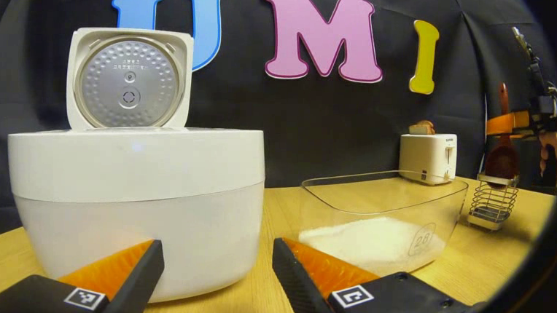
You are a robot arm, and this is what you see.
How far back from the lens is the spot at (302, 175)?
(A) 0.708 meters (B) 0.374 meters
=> A
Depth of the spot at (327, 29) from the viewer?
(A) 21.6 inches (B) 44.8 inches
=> A
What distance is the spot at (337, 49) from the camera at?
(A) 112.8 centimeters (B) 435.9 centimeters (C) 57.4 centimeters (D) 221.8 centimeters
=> C
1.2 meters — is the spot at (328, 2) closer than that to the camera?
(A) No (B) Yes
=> B
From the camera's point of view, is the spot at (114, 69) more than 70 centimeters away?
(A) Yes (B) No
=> B
